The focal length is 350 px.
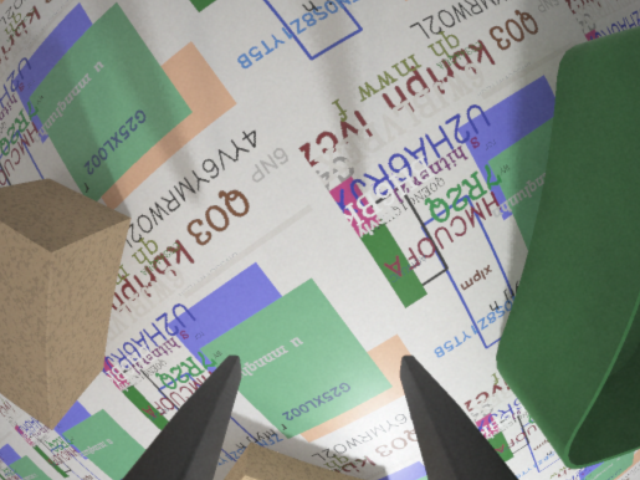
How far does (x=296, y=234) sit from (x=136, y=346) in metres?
0.118

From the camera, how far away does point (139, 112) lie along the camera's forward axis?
0.481 feet

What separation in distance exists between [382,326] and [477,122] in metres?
0.115

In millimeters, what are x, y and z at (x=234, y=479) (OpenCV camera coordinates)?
(-55, 154, 181)

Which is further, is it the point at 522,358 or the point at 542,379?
the point at 522,358

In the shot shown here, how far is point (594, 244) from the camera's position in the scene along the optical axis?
0.380 feet

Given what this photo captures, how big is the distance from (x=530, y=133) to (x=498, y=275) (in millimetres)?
78

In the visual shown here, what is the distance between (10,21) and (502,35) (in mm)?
292

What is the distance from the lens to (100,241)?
133 mm

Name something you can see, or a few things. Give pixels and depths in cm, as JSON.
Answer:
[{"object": "box", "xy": [40, 291], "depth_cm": 10.2}, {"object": "bin", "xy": [618, 244], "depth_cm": 10.1}]

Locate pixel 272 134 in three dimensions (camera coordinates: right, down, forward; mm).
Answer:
(-21, -48, 151)

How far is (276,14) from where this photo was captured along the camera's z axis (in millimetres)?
137

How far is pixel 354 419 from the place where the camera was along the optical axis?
0.629 ft

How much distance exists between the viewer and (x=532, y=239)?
164 mm

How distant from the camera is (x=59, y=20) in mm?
129

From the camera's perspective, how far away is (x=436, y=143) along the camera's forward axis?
15.3cm
